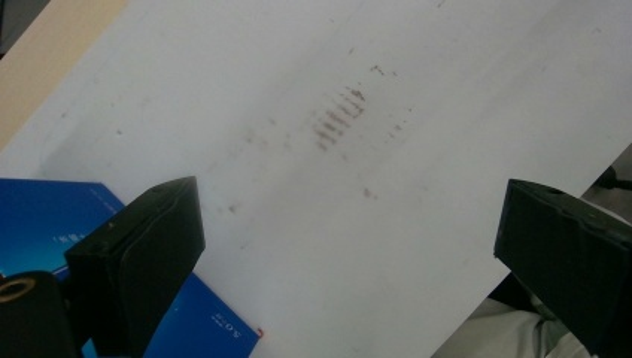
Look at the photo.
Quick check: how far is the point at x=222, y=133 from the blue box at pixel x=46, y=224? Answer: Around 0.170 meters.
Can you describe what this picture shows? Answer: A gripper's two dark jaws are over a pale, smudged surface, with a flat-looking blue item with printing on it at the lower left and light-coloured fabric at the lower right.
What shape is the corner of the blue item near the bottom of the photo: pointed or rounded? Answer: The corner is pointed.
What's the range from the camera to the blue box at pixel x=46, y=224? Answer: Around 0.248 meters.
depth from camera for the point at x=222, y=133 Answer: Around 0.347 meters.
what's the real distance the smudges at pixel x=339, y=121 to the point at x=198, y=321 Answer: Around 0.235 meters.
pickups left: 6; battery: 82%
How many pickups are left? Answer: 6 pickups
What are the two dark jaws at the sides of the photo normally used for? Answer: They are used for gripping and holding objects.
